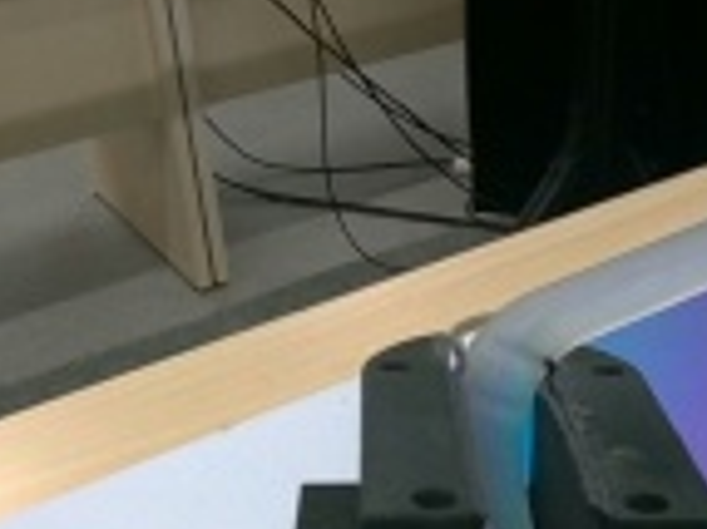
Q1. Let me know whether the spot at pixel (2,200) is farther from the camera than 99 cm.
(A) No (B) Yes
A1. (B) Yes

